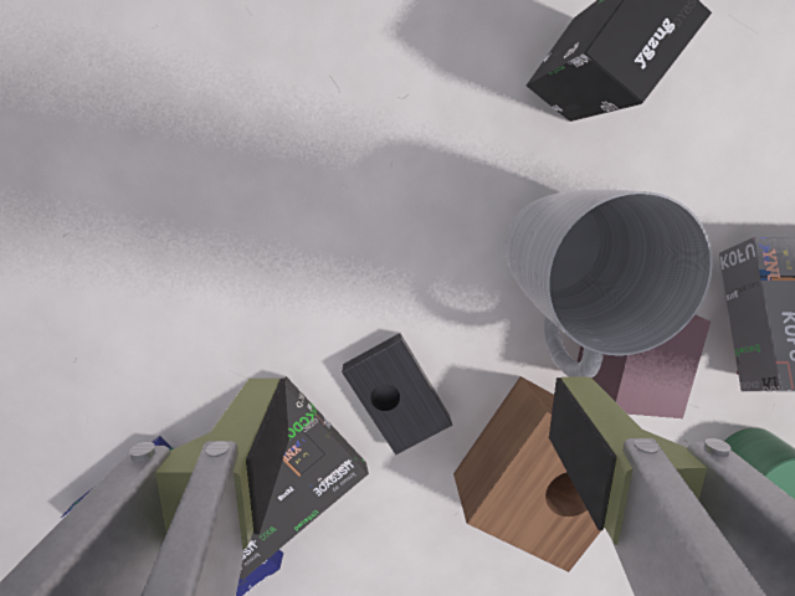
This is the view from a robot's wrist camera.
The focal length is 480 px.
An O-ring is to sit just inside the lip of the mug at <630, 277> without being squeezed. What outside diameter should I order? Around 0.08 m.
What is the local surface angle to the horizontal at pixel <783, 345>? Around 28 degrees.
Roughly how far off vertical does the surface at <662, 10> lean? Around 90 degrees.
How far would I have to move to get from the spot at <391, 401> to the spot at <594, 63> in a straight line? Around 0.24 m.
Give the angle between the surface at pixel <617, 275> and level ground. Around 84 degrees.
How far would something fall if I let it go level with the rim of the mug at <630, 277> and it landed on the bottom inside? Around 0.10 m.
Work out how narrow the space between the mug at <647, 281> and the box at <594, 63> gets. Around 0.04 m.
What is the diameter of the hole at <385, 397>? Around 0.02 m.
